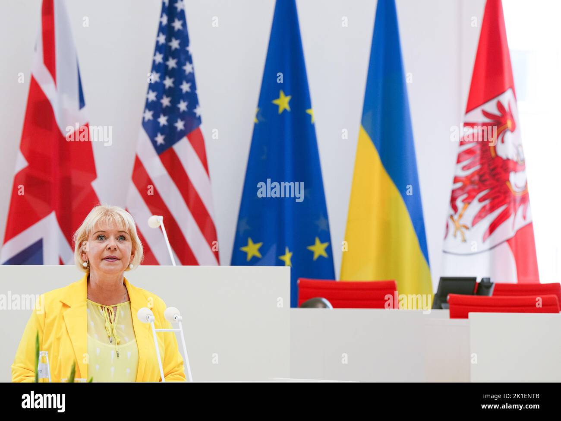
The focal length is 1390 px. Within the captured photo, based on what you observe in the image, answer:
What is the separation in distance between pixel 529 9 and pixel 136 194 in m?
5.06

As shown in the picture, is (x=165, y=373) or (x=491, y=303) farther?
(x=491, y=303)

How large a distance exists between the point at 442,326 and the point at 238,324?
2.35 m

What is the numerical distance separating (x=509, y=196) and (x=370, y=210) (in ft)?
4.26

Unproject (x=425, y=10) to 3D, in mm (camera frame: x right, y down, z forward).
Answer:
(1473, -2033, 14180)

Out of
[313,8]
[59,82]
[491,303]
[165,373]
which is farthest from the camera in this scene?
[313,8]

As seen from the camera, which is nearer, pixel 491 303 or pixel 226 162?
pixel 491 303

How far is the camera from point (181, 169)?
12.1 m

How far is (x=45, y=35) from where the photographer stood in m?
11.7

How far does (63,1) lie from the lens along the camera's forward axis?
11.9 meters

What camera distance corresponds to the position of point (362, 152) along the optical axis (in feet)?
41.4

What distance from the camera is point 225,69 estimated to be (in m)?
13.5

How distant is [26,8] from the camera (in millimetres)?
12836

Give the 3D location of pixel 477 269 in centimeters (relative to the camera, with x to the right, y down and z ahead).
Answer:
(189, 56, 1334)

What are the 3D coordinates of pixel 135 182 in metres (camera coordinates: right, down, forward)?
(-1.24, -0.24, 11.95)

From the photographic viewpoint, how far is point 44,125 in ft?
38.0

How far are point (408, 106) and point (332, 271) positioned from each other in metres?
1.64

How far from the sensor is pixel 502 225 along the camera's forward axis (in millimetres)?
12859

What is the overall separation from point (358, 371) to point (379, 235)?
4218 mm

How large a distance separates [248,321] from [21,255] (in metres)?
4.82

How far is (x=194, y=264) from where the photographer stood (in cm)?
1243

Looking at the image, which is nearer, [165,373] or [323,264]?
[165,373]
